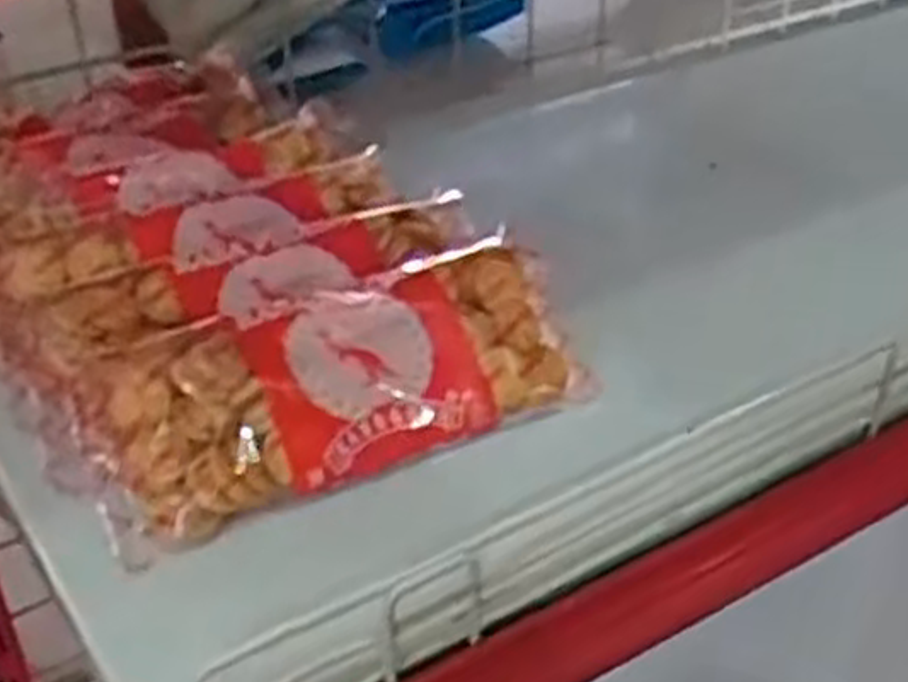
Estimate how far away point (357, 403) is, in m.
0.48
